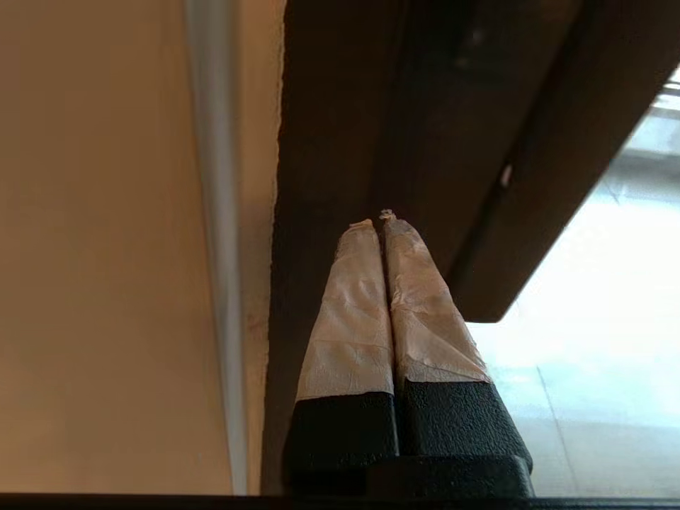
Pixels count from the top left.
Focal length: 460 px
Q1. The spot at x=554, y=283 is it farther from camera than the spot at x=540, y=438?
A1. Yep

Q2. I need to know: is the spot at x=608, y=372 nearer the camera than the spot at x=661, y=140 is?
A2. Yep

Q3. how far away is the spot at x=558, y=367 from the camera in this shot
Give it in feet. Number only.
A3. 4.4

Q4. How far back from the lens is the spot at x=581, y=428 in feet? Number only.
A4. 4.0

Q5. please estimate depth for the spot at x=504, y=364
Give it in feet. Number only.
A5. 4.4

